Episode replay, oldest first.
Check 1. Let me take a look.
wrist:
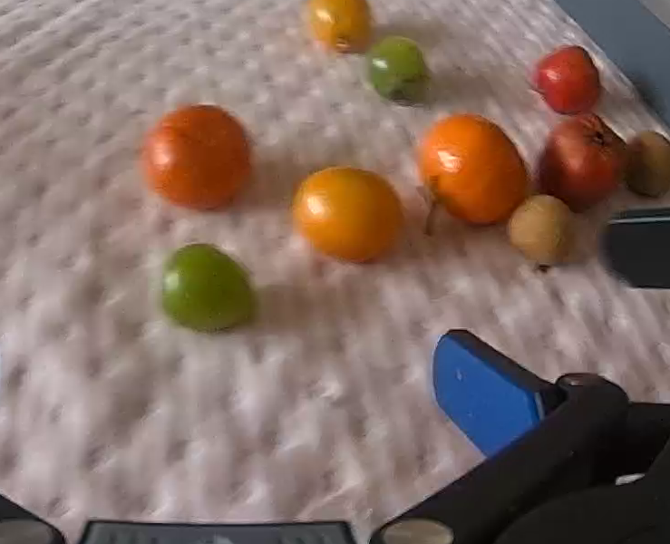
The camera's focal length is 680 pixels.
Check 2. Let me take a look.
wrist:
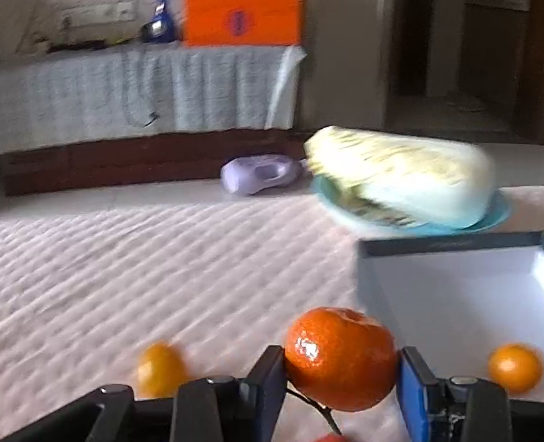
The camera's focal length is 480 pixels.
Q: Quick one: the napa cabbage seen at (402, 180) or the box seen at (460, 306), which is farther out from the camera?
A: napa cabbage
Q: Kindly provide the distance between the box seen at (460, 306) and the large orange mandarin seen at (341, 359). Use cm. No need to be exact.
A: 25
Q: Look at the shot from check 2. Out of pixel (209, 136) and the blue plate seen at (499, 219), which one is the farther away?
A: pixel (209, 136)
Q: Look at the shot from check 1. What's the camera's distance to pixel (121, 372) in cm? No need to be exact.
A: 20
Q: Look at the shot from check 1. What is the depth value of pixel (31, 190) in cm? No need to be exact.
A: 25
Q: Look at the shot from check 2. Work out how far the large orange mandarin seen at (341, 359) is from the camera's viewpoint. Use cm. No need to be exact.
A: 13
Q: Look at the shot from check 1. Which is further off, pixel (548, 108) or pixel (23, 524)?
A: pixel (548, 108)
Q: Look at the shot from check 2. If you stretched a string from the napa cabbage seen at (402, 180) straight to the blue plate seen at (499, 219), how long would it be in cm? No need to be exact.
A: 10
